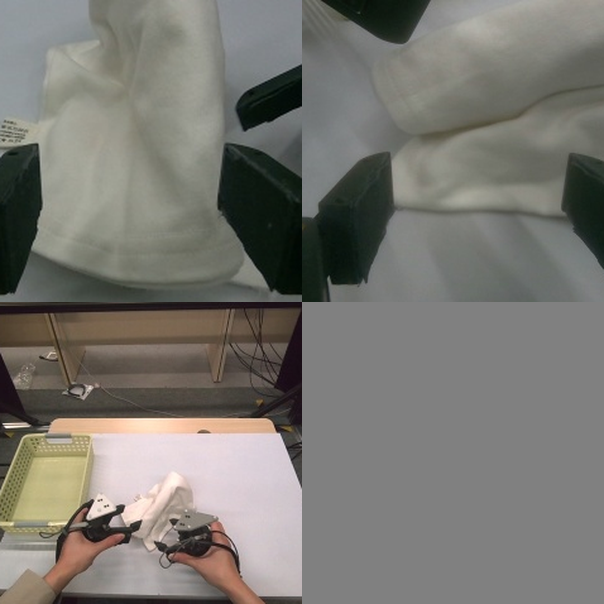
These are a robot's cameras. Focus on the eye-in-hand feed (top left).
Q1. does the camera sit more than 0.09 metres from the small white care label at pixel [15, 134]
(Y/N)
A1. Y

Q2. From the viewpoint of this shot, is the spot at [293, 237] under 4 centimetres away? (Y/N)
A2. N

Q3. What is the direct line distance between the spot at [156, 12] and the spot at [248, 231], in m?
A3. 0.096 metres

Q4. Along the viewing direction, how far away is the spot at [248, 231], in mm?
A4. 82 millimetres

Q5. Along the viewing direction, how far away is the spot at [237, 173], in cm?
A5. 9.0 centimetres

